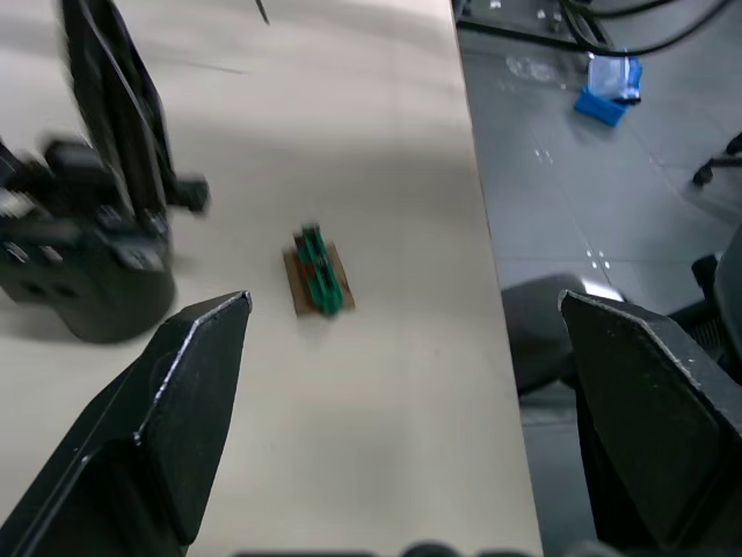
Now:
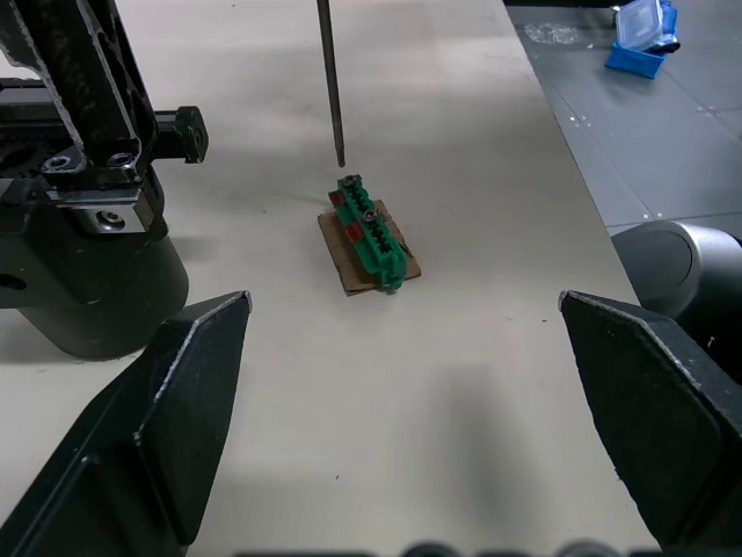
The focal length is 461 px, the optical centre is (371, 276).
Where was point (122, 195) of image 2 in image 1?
[149, 242]
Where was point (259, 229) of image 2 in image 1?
[235, 254]
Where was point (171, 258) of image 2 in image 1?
[167, 272]
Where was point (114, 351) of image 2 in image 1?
[115, 340]
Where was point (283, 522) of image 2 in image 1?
[231, 474]
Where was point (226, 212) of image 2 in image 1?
[210, 237]
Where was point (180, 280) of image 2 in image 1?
[171, 291]
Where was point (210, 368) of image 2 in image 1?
on the gripper
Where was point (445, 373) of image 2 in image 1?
[360, 383]
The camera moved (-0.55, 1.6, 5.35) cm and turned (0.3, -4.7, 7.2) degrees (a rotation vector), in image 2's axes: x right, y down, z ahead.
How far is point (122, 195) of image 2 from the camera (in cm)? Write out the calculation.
Same point in image 1: (149, 242)
Lens distortion: small
With the camera's turn undone = (149, 242) rotated by (-0.3, 4.7, -7.2) degrees = (192, 270)
Shift in y = 270 - 195 = 75 px
Pixels from centre = 270 - 276 = -6 px
Depth = (focal length · move down - pixels from centre · move ahead) / shift = (461 · 1.6 - (-6) · 5.35) / 75 = (737.6 - (-32.1)) / 75 = 769.7 / 75 = 10.3 cm
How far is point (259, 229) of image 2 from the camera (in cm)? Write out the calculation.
Same point in image 1: (235, 254)
Lens distortion: small
With the camera's turn undone = (235, 254) rotated by (-0.3, 4.7, -7.2) degrees = (274, 271)
Shift in y = 271 - 229 = 42 px
Pixels from centre = 271 - 276 = -5 px
Depth = (focal length · move down - pixels from centre · move ahead) / shift = (461 · 1.6 - (-5) · 5.35) / 42 = (737.6 - (-26.75)) / 42 = 764.35 / 42 = 18.2 cm
